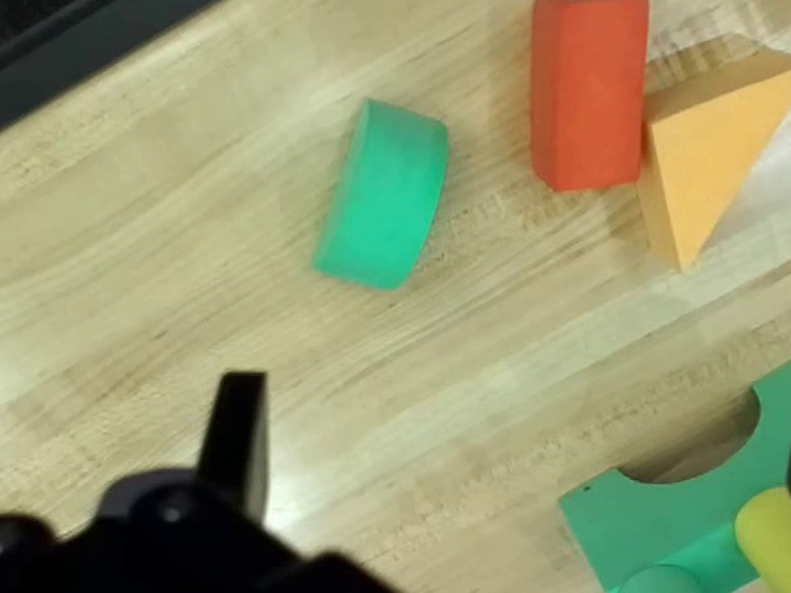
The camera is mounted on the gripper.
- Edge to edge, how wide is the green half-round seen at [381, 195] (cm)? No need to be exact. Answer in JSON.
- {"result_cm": 4}
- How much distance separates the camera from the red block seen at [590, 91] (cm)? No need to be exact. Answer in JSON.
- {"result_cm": 38}
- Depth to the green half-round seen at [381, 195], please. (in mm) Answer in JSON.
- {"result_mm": 393}
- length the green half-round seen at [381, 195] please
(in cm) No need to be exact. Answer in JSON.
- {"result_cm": 8}
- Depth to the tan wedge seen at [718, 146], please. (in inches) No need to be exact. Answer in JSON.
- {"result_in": 16}
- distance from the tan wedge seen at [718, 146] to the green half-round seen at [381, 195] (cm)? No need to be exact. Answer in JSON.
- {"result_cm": 14}
